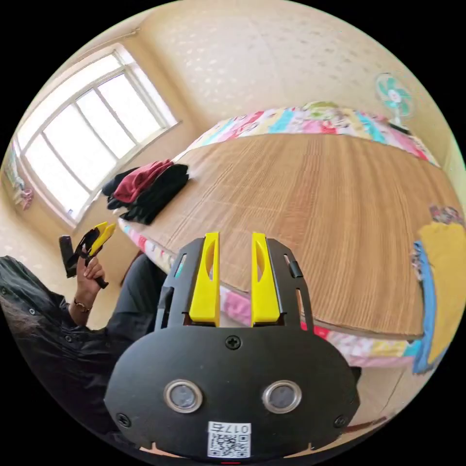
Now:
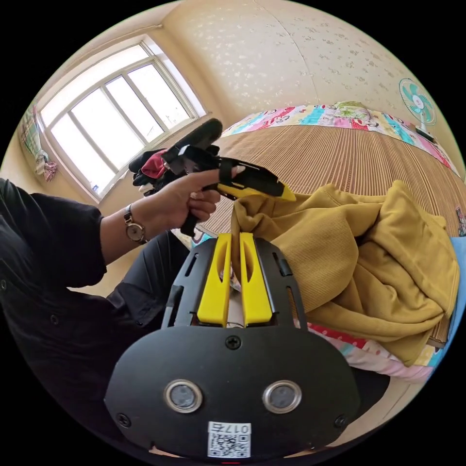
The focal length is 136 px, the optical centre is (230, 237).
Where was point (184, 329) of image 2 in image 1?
on the gripper
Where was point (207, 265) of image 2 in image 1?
moved
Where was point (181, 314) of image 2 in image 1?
on the gripper
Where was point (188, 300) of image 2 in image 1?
moved
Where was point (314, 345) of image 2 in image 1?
on the gripper
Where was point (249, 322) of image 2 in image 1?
on the gripper
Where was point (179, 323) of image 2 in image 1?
on the gripper
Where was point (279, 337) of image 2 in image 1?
on the gripper
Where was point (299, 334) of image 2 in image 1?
on the gripper
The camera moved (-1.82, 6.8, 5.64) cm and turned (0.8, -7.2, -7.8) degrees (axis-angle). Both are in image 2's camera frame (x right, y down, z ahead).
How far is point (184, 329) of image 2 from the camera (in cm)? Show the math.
In image 1: it moves with the camera, so can't triangulate
Depth ≈ 4.8 cm
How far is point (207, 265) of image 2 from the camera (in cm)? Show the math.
In image 1: it moved, so can't triangulate
Depth ≈ 8.7 cm
